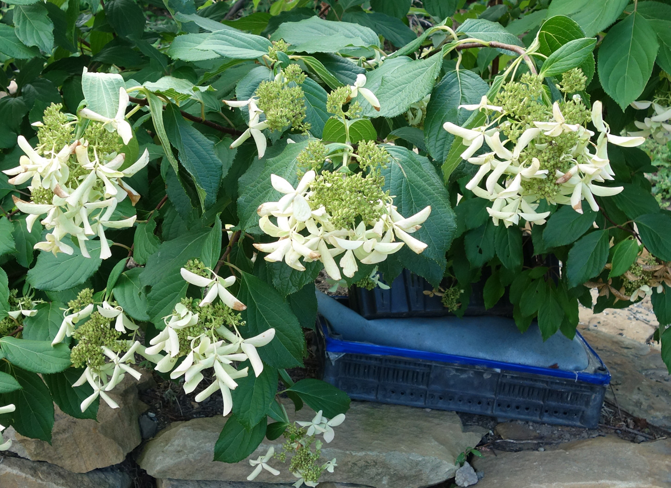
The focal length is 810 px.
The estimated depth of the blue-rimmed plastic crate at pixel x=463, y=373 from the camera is 71.4 inches.
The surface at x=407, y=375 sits 71.9 inches from the camera.
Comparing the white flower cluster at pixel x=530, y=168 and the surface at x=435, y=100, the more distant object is the surface at x=435, y=100.
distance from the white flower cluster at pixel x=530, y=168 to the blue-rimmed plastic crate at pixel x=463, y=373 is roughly 45.2 inches
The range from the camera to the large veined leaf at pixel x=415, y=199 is 32.5 inches.
